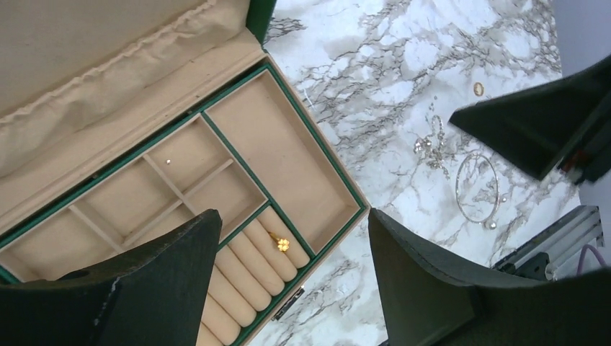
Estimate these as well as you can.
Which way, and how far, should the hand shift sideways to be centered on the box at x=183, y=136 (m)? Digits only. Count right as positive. -0.084
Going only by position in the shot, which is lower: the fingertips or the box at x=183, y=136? the fingertips
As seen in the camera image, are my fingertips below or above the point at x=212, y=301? above
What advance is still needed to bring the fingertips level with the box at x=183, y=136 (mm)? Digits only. 89
